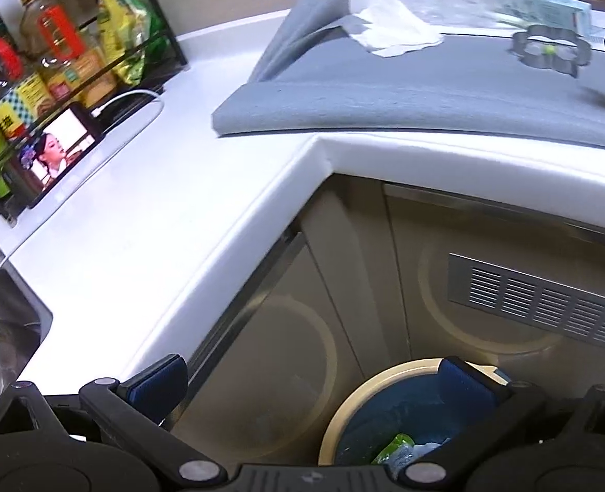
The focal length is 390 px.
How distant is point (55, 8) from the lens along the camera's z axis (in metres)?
0.42

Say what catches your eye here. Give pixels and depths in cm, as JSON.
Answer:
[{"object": "bottle rack", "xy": [31, 64], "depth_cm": 43.7}, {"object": "green wrapper", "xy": [393, 445], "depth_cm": 58.5}, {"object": "cream-rimmed trash bin", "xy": [371, 385], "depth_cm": 46.9}, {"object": "tissue", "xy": [396, 30], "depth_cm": 43.3}, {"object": "phone", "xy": [57, 152], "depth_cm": 47.2}, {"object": "sink", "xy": [14, 292], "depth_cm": 32.8}]

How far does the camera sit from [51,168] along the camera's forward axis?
0.47 meters

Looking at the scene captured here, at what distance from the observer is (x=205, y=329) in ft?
0.82

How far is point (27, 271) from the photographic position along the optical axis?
340 mm

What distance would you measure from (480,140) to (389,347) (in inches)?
16.30

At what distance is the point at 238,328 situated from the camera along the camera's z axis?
29.8 centimetres

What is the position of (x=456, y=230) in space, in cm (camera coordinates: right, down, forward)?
(14.1, -1.5, 34.1)

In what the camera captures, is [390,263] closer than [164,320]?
No

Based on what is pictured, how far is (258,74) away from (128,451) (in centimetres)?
40.7

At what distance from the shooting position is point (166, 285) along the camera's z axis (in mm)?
246

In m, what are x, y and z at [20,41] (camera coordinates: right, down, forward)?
(-0.440, -0.325, 0.426)

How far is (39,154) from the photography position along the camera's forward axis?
0.45 meters

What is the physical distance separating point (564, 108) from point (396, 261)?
0.832 feet

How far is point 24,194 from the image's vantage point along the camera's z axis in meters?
0.44

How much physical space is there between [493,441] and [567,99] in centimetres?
28.3

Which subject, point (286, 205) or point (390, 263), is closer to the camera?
point (286, 205)

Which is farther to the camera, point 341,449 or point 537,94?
point 341,449
